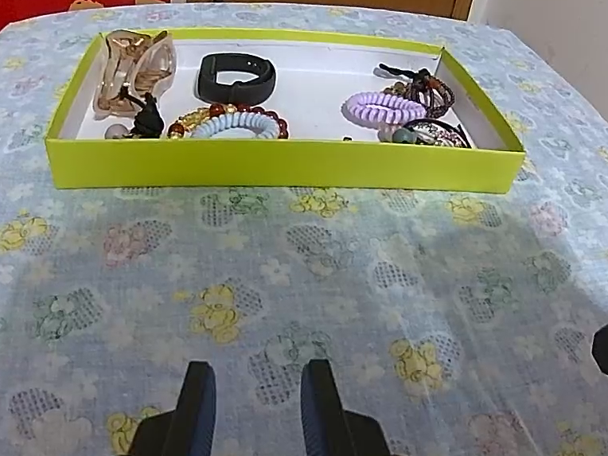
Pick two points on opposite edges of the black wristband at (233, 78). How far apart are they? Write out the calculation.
Real size ≈ 5.2 cm
Opposite edges: (198, 75), (275, 82)
Apparent size = √((275 − 198)² + (82 − 75)²) = 77 px
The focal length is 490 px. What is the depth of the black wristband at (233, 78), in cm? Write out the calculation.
Depth = focal length × real size / apparent size = 490 × 5.2 / 77 = 33.1 cm
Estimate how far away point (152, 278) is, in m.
0.220
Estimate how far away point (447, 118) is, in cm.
33.7
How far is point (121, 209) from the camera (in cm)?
25.0
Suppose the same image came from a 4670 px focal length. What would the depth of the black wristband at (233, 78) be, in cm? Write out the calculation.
Depth = focal length × real size / apparent size = 4670 × 5.2 / 77 = 315.4 cm
